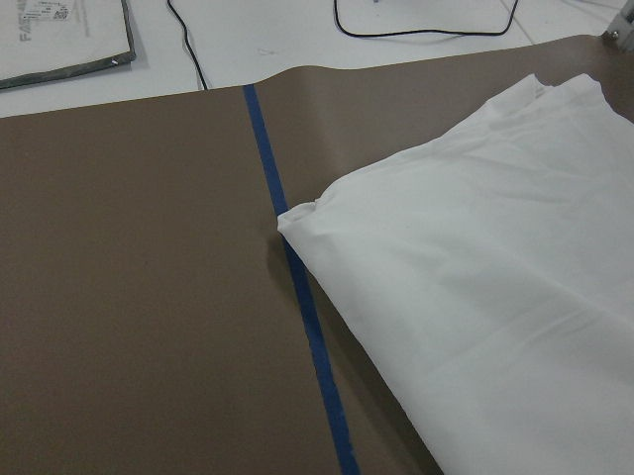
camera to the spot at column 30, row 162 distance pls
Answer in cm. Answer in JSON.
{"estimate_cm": 35}
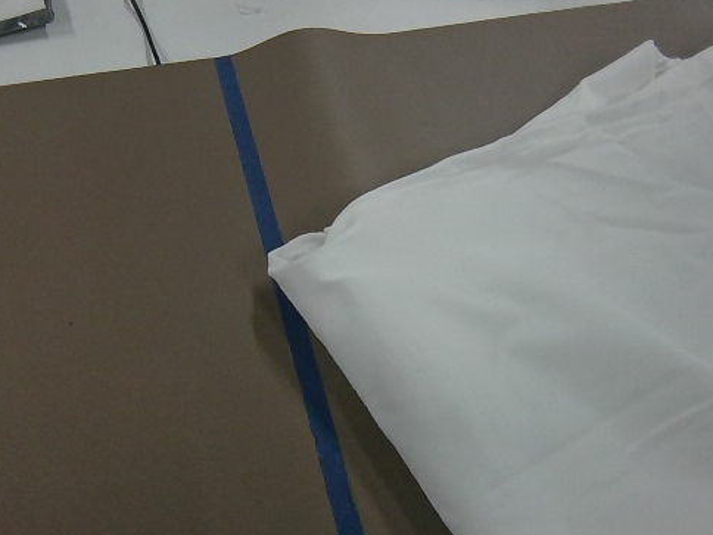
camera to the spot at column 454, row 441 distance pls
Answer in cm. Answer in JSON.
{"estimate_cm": 29}
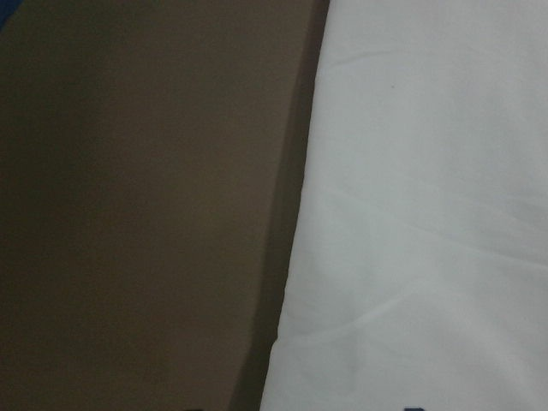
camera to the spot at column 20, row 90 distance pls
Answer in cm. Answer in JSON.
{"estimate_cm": 18}
